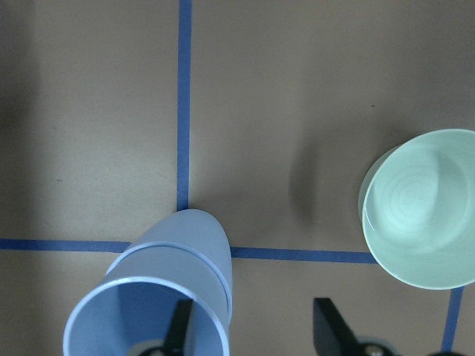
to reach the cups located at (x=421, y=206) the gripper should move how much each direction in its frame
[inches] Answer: Right 5.9 inches / up 1.1 inches / forward 5.9 inches.
